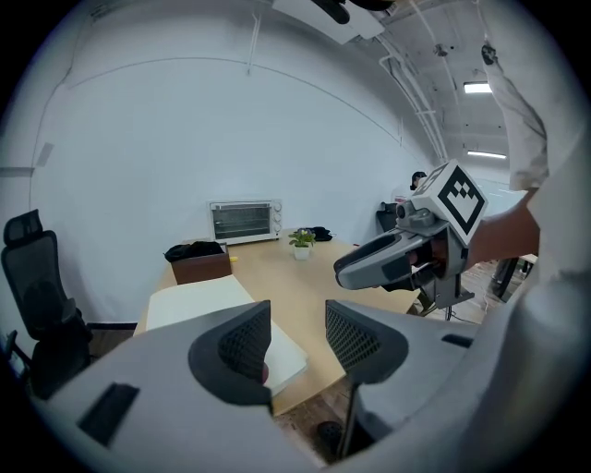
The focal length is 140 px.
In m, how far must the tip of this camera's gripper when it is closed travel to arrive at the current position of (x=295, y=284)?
0.36

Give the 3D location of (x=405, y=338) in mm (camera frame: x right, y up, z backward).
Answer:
(47, -45, -42)

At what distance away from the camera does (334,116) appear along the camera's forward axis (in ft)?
3.73

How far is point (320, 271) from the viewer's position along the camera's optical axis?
546 millimetres

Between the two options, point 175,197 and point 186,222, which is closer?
point 175,197

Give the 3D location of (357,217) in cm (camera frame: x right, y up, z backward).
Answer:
(77.8, 21.5, -170.2)

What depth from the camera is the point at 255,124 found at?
0.82m

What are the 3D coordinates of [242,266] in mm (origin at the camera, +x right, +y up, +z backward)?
(-229, -135, -548)

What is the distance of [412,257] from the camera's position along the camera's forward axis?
0.393ft

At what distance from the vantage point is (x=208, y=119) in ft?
2.17

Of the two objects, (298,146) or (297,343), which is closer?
(297,343)

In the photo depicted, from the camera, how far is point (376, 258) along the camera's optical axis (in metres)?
0.13

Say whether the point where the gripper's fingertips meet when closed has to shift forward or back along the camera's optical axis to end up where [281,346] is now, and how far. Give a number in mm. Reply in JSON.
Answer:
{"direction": "forward", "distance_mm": 76}

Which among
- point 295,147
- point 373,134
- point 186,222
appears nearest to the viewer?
point 186,222

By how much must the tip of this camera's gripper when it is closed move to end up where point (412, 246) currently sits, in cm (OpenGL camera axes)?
(10.4, 4.2, -0.3)

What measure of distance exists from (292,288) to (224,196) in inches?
30.97

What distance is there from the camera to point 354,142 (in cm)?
135.6

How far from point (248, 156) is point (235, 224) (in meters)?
0.52

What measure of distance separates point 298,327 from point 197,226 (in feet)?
2.97

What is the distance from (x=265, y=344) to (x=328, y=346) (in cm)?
22.0

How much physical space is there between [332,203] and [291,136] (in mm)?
758

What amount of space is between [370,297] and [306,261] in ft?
1.02

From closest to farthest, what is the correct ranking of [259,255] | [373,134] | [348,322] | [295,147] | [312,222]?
[348,322] < [259,255] < [295,147] < [312,222] < [373,134]

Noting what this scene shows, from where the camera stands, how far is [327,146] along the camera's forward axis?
1.19 metres

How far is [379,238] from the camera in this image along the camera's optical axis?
18.3cm

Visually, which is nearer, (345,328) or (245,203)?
(345,328)

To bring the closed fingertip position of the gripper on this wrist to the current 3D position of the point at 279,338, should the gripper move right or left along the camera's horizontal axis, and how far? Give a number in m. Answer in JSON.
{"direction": "left", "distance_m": 0.039}
